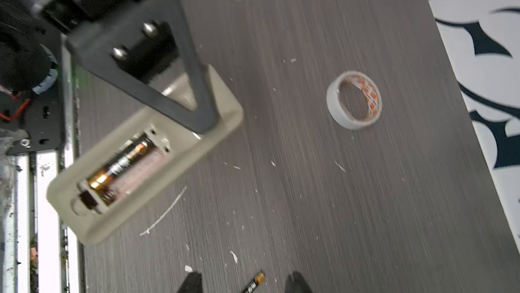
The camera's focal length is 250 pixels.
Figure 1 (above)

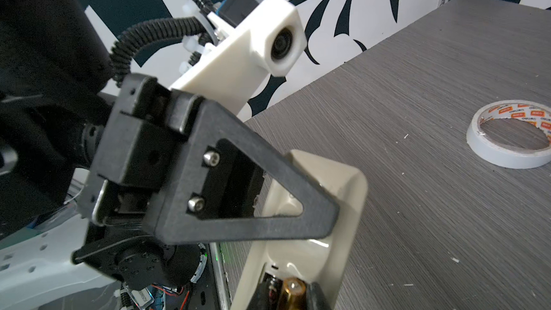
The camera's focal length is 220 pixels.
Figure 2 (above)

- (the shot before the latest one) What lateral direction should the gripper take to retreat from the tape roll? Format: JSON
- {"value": "left"}
